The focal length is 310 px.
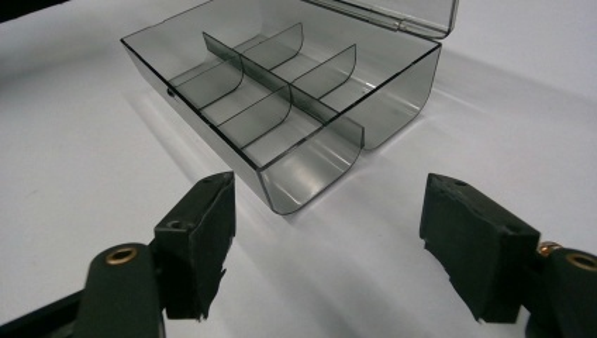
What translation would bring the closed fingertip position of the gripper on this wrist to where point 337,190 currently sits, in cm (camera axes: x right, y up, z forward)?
(1.2, -0.5, 5.2)

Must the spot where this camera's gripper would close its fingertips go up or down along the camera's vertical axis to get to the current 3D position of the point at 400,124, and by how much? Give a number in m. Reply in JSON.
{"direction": "up", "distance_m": 0.033}

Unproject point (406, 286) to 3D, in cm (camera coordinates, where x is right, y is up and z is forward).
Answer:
(4.5, -4.9, 12.8)

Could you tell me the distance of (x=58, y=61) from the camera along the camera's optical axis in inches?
12.68

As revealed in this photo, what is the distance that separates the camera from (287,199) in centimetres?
15.2

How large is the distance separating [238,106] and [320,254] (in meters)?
0.13

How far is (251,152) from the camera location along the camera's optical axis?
0.625 feet

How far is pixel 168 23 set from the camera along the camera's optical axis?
0.766ft

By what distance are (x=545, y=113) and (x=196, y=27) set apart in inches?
10.00

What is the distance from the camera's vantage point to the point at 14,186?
20.3cm

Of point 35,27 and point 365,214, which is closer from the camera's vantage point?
point 365,214

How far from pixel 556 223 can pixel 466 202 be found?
0.10 metres

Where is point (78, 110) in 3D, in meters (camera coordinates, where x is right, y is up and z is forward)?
(-0.183, 0.049, 0.253)

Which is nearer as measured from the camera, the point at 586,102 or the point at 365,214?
the point at 365,214

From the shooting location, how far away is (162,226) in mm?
67

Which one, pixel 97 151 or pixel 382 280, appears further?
pixel 97 151

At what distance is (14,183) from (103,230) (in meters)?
0.09

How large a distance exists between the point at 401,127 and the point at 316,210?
3.08 inches

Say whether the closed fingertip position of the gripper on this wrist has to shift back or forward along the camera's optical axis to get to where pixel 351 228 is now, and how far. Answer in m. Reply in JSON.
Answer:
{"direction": "forward", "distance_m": 0.037}

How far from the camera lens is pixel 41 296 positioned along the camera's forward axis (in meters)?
0.15

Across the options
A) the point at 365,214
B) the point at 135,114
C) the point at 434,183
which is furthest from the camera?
the point at 135,114

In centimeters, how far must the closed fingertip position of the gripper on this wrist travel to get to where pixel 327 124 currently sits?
3.3

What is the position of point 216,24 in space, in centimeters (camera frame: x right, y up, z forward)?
(-6.9, 12.2, 25.8)

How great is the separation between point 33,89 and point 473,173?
0.37m

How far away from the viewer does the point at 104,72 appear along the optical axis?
0.953 ft

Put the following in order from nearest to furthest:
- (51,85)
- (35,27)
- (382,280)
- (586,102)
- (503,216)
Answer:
(503,216)
(382,280)
(586,102)
(51,85)
(35,27)

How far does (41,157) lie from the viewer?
0.720ft
